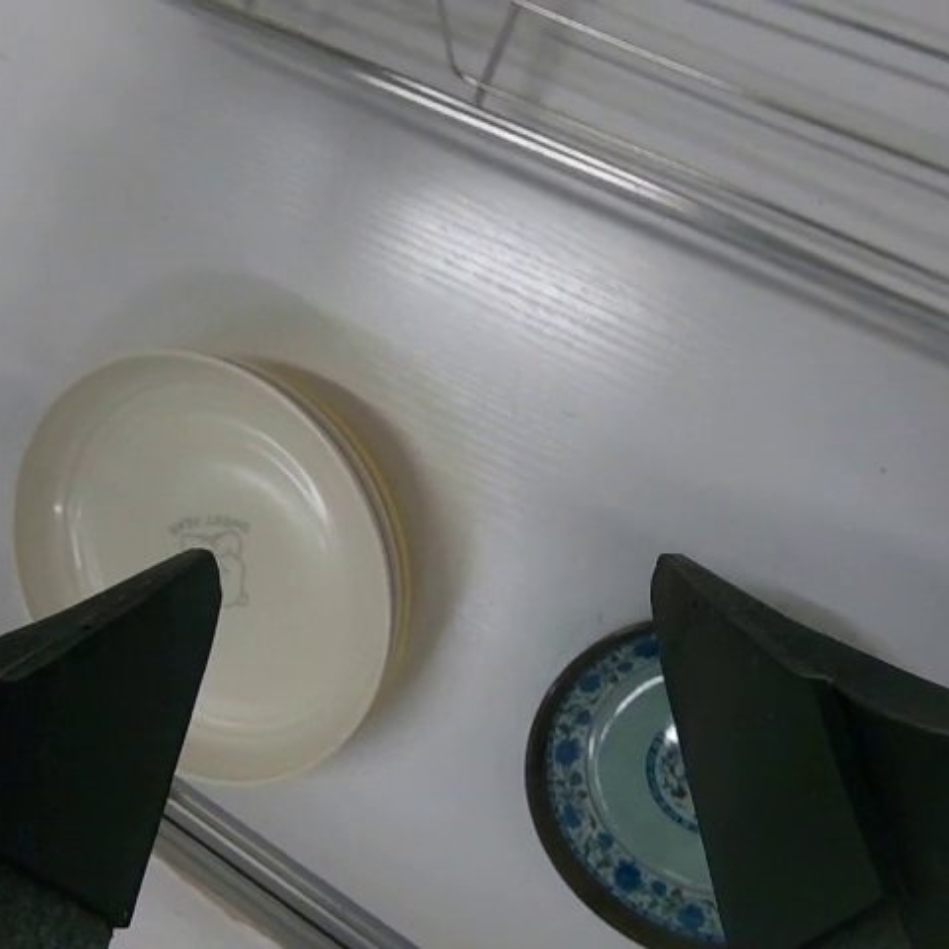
Is the pixel column number of the cream plate at pixel <171, 453> lower than that of the image's centre column?
Yes.
To blur out the cream plate at pixel <171, 453> for privacy, which half of the image can stay sharp, right or left?
Right.
